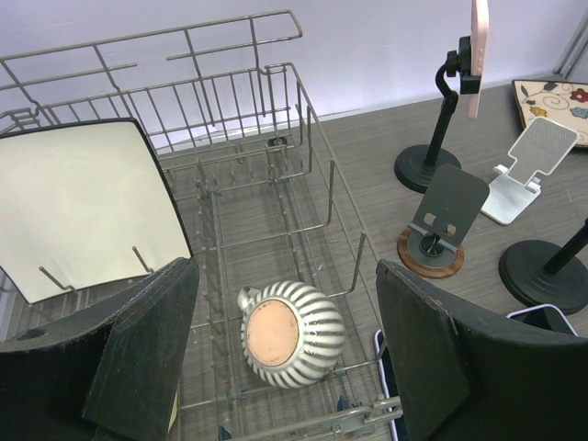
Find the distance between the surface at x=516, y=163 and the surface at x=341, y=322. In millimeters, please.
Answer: 385 millimeters
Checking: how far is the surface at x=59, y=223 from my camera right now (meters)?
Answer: 0.389 meters
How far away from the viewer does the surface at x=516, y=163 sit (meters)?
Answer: 0.532 meters
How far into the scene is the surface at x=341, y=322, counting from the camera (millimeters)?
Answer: 353 millimeters
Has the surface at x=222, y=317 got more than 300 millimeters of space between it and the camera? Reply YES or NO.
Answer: YES
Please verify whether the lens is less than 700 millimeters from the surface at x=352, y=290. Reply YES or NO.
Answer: YES
